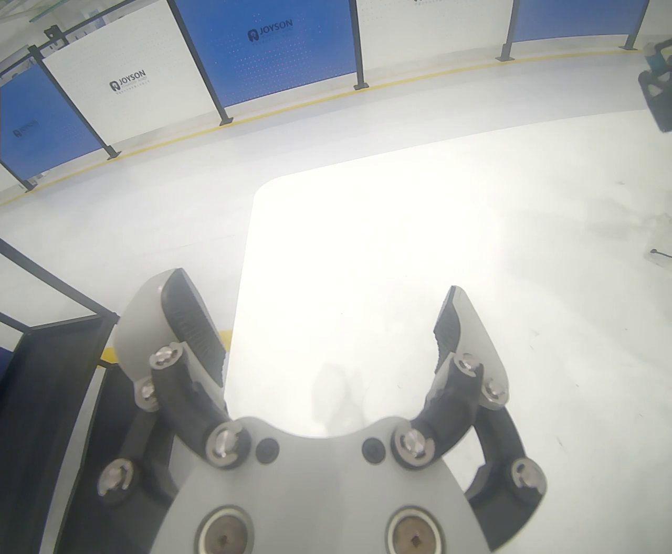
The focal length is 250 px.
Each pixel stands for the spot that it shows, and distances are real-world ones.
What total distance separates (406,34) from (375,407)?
10.326 feet

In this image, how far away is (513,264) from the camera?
269 millimetres

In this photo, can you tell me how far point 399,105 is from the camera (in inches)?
82.19

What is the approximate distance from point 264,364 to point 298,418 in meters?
0.07

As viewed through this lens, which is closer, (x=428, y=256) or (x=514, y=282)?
(x=514, y=282)

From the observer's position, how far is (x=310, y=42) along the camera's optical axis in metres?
2.18

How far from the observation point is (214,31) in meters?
2.04

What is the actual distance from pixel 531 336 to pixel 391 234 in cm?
18.5

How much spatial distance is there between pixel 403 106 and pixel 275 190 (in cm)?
219.4

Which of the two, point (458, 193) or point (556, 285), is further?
point (458, 193)

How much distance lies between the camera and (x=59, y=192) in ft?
8.53

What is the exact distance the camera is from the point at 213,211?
1715 mm

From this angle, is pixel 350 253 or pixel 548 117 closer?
pixel 350 253

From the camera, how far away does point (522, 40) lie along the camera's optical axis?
2.17m

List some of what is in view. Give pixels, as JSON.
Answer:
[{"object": "small black scrap", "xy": [659, 254]}]

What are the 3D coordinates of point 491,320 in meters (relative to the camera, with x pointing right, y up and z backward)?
(0.159, -0.042, -0.238)

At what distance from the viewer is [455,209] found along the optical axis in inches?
13.16

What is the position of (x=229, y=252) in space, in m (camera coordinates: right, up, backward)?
(-0.560, 0.143, -1.440)
